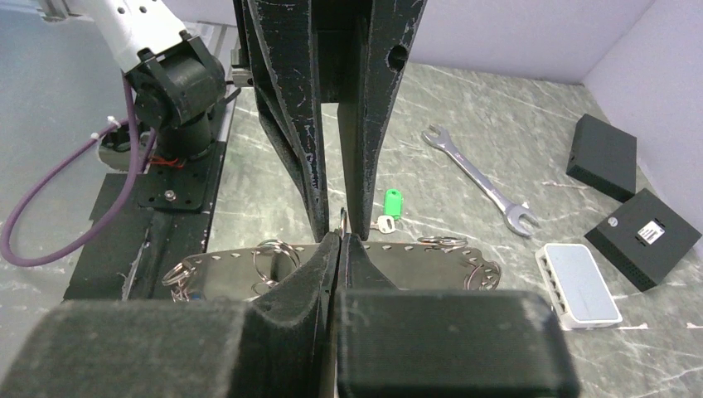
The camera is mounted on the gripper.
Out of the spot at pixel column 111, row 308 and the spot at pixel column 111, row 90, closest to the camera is the spot at pixel column 111, row 308.
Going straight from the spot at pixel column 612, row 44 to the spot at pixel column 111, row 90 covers ninety-one centimetres.
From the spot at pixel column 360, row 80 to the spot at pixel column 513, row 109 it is sixty-two centimetres.
